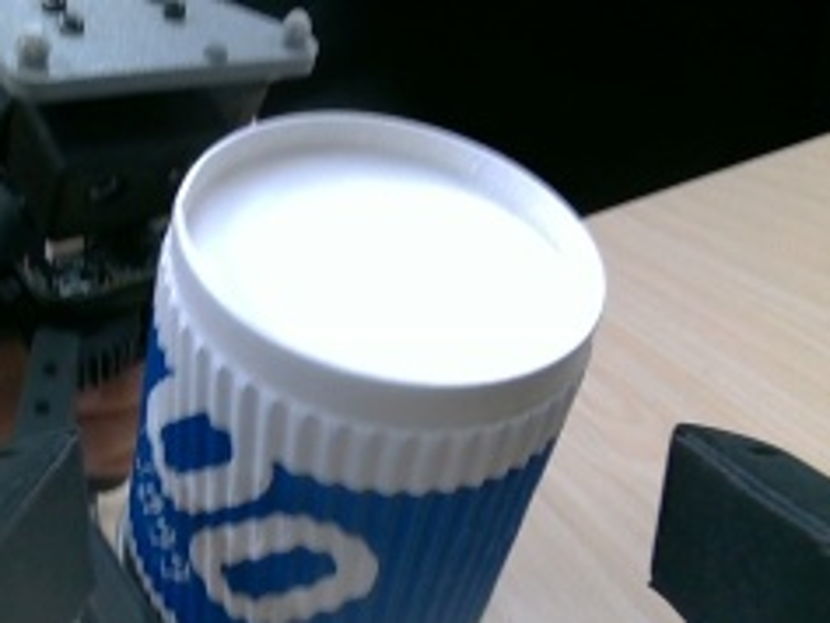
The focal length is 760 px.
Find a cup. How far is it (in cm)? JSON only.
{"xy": [383, 288], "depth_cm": 10.1}
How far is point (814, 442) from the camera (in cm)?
30.8
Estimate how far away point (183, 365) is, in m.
0.103
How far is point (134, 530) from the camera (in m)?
0.134
